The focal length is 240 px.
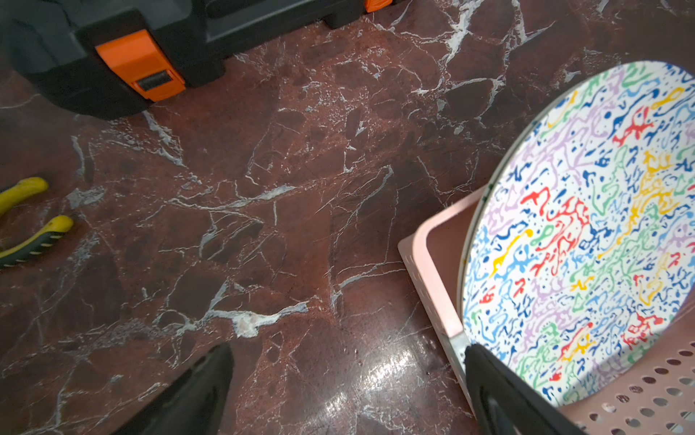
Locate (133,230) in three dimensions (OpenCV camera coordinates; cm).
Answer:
(-19.3, 1.2, 22.0)

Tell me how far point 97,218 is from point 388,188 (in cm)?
26.9

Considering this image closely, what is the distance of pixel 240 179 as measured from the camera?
0.234 m

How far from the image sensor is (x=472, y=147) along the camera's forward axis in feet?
0.851

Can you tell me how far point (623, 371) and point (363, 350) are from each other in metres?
0.232

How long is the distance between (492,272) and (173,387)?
0.172 m

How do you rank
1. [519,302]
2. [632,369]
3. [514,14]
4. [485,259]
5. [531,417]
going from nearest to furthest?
[531,417] → [485,259] → [519,302] → [632,369] → [514,14]

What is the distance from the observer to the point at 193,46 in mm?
195

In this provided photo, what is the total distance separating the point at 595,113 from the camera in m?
0.159

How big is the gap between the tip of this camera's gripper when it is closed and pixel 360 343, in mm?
139

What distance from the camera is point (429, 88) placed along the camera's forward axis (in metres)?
0.265

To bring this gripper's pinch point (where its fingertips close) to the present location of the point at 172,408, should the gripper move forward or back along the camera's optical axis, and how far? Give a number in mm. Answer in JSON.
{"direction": "back", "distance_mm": 30}

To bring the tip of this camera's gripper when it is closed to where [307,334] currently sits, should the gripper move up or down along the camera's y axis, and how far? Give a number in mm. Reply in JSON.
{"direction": "down", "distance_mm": 49}

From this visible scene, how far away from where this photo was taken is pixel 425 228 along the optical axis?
0.518 feet

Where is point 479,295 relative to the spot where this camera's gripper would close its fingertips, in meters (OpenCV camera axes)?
(0.087, -0.002, 0.064)

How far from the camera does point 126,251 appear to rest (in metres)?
0.217

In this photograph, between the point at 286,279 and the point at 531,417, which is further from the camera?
the point at 286,279

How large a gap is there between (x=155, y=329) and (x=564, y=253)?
33.7cm

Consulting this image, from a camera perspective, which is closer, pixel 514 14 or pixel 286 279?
pixel 286 279

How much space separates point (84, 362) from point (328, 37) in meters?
0.361

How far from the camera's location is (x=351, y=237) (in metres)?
0.234

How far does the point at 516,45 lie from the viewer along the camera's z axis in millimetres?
283

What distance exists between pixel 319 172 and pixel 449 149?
138mm

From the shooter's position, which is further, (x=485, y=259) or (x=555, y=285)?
(x=555, y=285)

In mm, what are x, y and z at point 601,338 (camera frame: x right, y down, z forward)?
(220, 99, 210)

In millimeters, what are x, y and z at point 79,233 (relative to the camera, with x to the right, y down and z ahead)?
(-237, 14, 216)

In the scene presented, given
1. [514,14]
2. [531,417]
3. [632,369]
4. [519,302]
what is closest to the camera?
[531,417]
